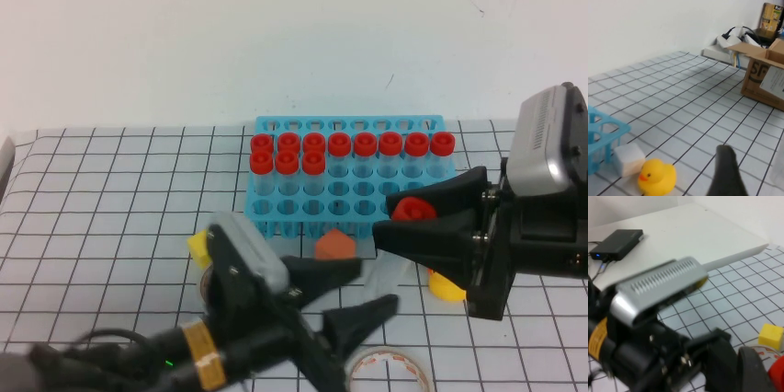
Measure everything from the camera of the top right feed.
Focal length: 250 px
How far into the scene is the white cube at (628, 159), counting from the camera?

31.6 cm

width of the white cube at (628, 159)?

4.6 cm

Estimate depth: the cardboard box at (774, 72).

58.0 cm

